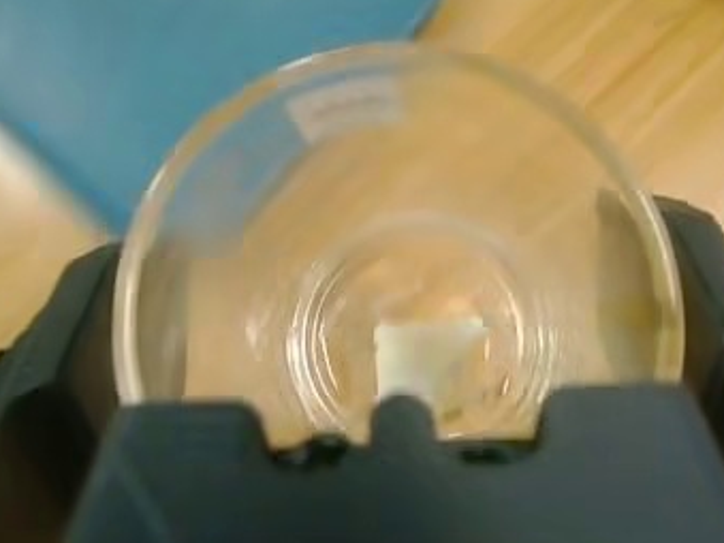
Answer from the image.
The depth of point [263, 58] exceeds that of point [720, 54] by 1.4 inches.
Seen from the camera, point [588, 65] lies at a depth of 8.9 inches.
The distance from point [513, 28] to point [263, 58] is 3.9 inches.
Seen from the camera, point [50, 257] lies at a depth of 10.2 inches.
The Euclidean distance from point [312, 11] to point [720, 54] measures 6.0 inches.
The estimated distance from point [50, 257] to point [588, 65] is 8.7 inches.
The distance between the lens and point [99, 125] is 10.4 inches.
